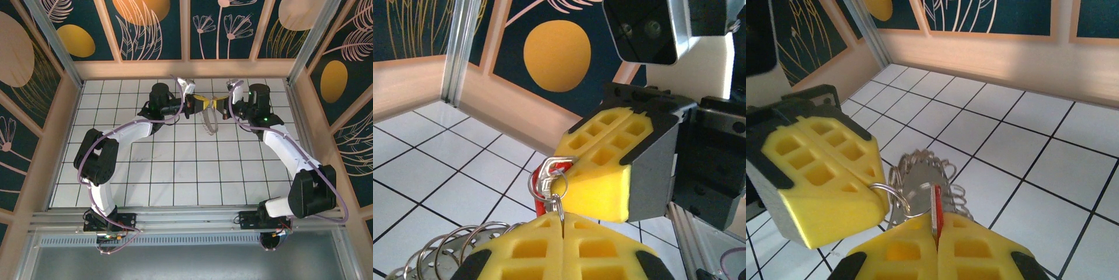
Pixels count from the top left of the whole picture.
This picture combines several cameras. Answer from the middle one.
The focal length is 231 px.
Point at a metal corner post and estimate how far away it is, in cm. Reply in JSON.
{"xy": [458, 53], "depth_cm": 62.2}
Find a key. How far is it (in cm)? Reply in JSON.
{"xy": [547, 175], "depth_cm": 11.0}
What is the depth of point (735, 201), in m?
0.12
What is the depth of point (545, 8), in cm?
55.1
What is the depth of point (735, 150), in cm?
11.7
